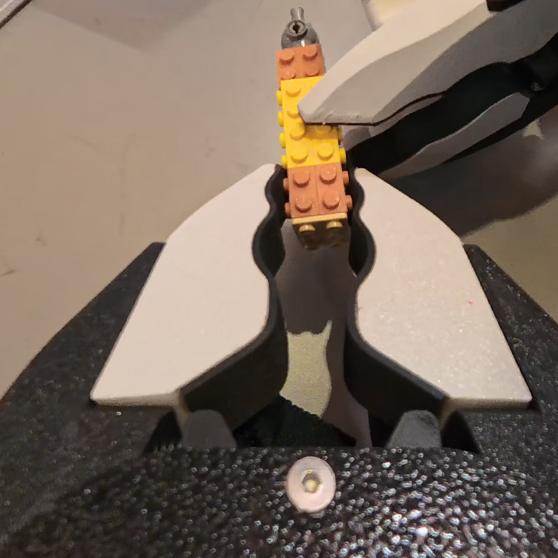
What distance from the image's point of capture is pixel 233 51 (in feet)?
0.733

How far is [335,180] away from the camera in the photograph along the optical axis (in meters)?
0.112

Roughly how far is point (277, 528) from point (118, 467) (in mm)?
24

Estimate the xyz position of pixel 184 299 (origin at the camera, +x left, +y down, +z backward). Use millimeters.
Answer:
(18, 2, -83)

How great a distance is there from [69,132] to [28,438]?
7.22 inches

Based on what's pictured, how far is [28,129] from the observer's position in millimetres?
205

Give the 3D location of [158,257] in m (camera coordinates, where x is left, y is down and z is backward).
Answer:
(0.026, -0.006, -0.092)

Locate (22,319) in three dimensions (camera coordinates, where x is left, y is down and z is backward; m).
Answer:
(0.099, 0.012, -0.175)

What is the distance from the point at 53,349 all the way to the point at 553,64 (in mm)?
175

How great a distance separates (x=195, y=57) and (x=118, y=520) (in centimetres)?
23.2

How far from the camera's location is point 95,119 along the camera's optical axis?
20.7 centimetres

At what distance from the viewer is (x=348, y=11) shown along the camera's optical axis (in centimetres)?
23.7

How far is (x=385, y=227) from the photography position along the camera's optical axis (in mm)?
95

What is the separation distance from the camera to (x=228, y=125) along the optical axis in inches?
8.10

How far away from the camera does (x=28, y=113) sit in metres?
0.208

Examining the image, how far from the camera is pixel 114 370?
2.84 inches
